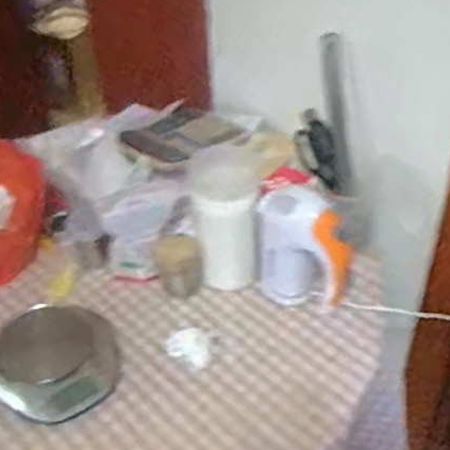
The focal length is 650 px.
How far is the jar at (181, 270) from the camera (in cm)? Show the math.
Edge pixels: (178, 234), (178, 298)
Physical span ≈ 9.5 cm
Span in the image = 298 - 234 = 64 px
Depth = focal length · physical span / span in the image = 650 · 9.5 / 64 = 96.5 cm
